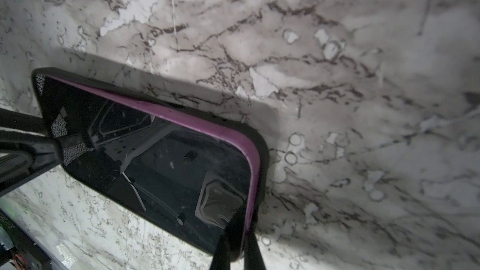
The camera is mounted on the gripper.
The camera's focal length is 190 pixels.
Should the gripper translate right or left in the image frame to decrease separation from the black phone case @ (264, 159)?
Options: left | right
right
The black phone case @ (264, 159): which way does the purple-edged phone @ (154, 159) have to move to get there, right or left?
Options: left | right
right
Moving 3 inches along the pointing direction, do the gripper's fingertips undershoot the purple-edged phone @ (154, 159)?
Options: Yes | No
No
